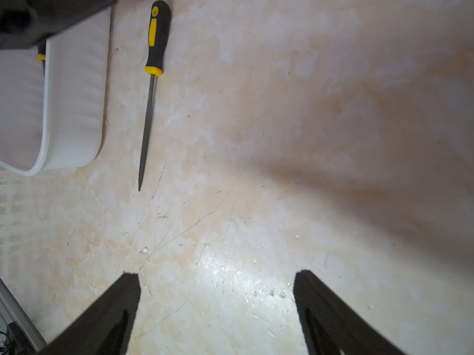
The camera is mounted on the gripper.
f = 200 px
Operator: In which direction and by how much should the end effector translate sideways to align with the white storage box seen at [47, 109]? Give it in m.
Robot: left: 0.159 m
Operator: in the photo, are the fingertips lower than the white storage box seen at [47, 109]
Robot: yes
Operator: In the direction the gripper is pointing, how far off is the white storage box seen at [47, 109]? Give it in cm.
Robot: roughly 12.9 cm
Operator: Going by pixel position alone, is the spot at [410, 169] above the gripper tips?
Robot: yes
